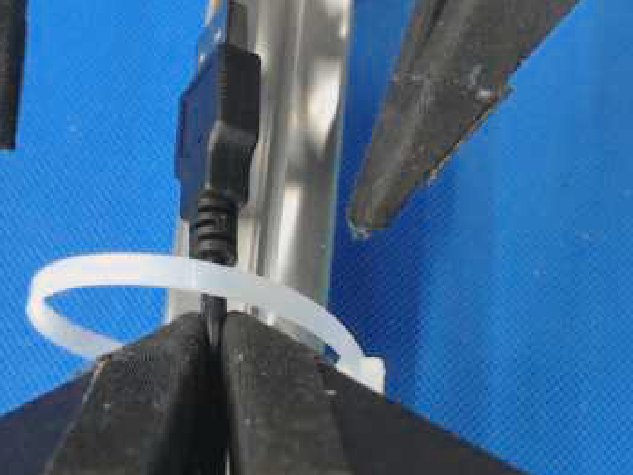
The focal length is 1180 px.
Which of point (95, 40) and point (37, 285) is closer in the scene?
point (37, 285)

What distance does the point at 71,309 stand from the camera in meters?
0.239

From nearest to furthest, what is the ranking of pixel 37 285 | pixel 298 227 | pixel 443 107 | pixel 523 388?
1. pixel 443 107
2. pixel 37 285
3. pixel 298 227
4. pixel 523 388

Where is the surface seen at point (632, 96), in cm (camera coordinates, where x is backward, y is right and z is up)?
(-28.0, 7.2, 3.2)

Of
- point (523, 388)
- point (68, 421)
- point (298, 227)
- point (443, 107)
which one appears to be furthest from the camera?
point (523, 388)

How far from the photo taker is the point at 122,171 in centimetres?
25.5

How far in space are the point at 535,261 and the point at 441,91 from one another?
0.138 m

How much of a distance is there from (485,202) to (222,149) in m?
0.102

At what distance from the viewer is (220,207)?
0.175m

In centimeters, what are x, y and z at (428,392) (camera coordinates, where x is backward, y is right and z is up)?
(-24.2, 2.3, -3.2)

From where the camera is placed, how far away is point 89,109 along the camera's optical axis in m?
0.260

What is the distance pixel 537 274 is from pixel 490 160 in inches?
1.13

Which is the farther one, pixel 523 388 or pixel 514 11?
pixel 523 388

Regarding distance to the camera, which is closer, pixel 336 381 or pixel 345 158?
pixel 336 381

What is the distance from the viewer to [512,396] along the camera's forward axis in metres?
0.244

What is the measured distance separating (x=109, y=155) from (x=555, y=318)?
0.334ft

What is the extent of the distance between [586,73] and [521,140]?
0.083ft

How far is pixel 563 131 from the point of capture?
0.273 meters

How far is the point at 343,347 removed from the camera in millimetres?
181

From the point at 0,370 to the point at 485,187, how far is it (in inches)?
4.41

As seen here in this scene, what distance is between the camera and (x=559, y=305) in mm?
254

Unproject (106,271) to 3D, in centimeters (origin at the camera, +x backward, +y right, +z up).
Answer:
(-15.8, -2.8, -0.4)

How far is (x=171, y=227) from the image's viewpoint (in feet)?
0.821
